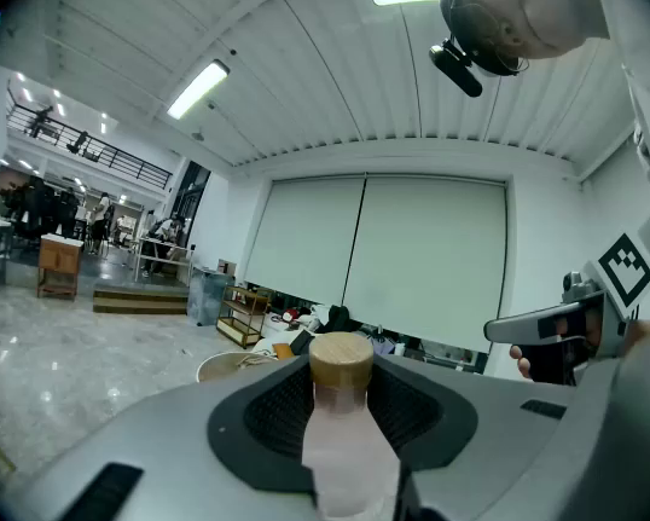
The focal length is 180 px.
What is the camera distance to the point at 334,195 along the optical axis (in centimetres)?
246.6

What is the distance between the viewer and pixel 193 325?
7.177 feet

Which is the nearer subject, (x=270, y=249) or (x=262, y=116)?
(x=262, y=116)

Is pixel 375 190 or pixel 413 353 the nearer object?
pixel 413 353

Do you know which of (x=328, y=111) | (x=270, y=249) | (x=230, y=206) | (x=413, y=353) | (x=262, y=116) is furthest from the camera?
(x=230, y=206)

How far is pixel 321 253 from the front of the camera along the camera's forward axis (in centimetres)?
238.7

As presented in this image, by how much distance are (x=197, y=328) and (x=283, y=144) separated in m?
2.899

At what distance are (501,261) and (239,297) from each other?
11.433ft

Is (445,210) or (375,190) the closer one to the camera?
(445,210)

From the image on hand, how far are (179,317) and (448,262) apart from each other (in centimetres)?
360.8

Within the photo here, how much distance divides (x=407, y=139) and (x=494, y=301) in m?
2.021

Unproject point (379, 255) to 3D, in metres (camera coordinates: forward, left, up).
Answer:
(2.030, -0.630, 0.058)

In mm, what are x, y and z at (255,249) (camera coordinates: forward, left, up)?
(2917, 1144, 182)

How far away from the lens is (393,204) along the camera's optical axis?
2058mm

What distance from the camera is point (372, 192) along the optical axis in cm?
220.7

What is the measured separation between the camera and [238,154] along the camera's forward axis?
2.863 meters

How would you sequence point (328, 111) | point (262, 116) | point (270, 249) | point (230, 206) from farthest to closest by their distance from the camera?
point (230, 206) → point (270, 249) → point (262, 116) → point (328, 111)

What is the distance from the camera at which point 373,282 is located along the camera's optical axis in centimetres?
200.7

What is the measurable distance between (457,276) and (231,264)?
3.155 metres

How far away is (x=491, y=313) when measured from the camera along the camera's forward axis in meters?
1.376

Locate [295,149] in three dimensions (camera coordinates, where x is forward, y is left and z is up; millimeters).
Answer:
(2547, 466, 1702)

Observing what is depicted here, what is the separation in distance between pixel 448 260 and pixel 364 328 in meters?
1.232

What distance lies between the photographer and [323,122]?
1.903 m
